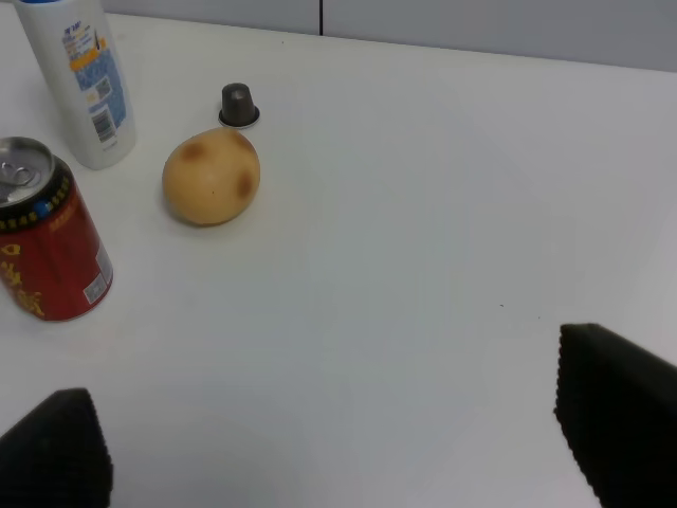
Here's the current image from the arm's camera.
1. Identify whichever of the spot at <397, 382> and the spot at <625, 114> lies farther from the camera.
spot at <625, 114>
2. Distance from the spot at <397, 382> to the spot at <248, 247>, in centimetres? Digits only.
14.9
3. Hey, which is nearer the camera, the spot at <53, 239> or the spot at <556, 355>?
spot at <53, 239>
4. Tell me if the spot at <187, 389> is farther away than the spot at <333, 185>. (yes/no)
No.
